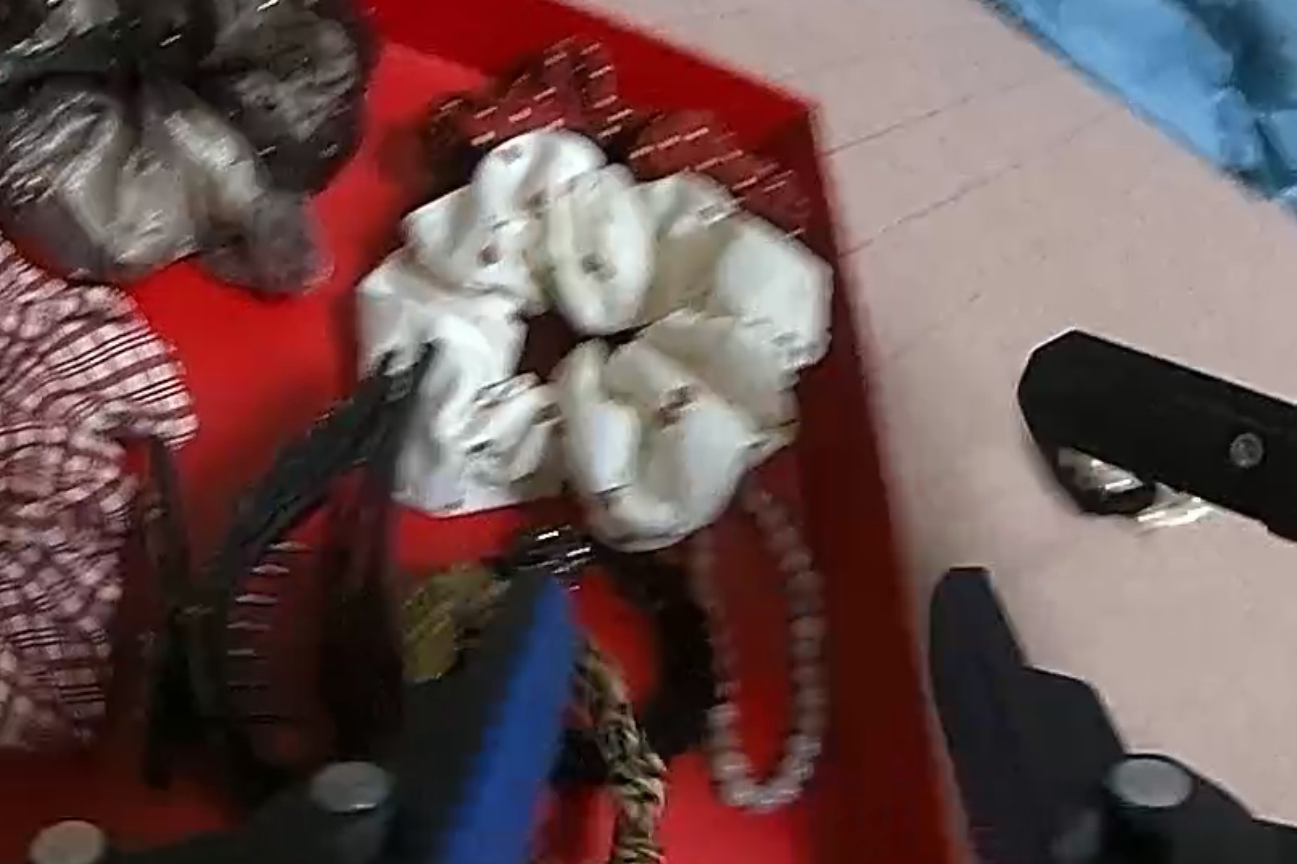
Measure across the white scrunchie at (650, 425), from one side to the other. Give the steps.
True size ≈ 6.8 cm
Edges: (531, 497), (639, 184)
Size in the image = √((639 − 531)² + (497 − 184)²) = 331 px
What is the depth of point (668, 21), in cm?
34.0
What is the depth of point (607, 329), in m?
0.191
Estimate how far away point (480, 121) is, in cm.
21.5
